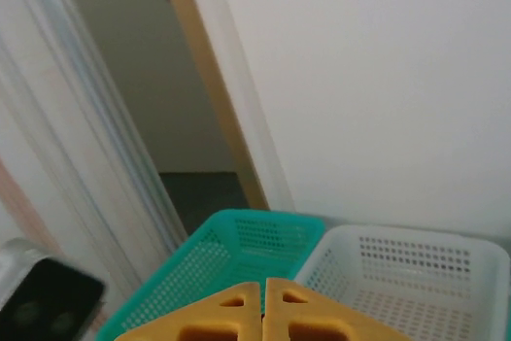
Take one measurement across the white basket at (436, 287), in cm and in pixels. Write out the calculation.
Actual size ≈ 27.6 cm
Edges: (345, 226), (504, 340)
Size in pixels = √((504 − 345)² + (340 − 226)²) = 196 px
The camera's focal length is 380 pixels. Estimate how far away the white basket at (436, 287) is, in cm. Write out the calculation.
Distance from the camera = focal length × actual size ÷ size in pixels = 380 × 27.6 ÷ 196 = 53.5 cm
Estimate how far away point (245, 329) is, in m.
0.069
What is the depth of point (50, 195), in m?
0.704
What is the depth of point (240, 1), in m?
0.637
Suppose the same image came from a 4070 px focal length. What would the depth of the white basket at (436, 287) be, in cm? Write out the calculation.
Distance from the camera = focal length × actual size ÷ size in pixels = 4070 × 27.6 ÷ 196 = 573.1 cm
